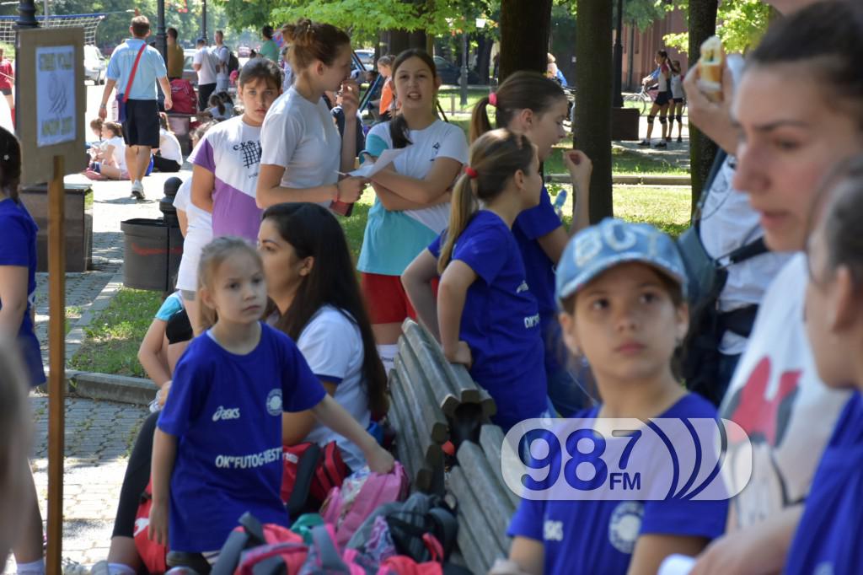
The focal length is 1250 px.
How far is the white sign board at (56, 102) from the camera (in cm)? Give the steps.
Edge pixels: (55, 46), (56, 145)
True size ≈ 36.8 cm
Size in the image = √((56 - 55)² + (145 - 46)²) = 99 px
Distance from the camera = focal length · true size / size in the image = 1250 · 36.8 / 99 = 464.6 cm
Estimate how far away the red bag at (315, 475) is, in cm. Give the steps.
Edge pixels: (315, 443), (315, 511)
True size ≈ 23.5 cm
Size in the image = 511 - 443 = 68 px
Distance from the camera = focal length · true size / size in the image = 1250 · 23.5 / 68 = 432.0 cm
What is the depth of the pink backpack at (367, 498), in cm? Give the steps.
Edge pixels: (328, 525), (400, 464)
True size ≈ 30.5 cm
Size in the image = √((400 - 328)² + (525 - 464)²) = 94 px
Distance from the camera = focal length · true size / size in the image = 1250 · 30.5 / 94 = 405.6 cm
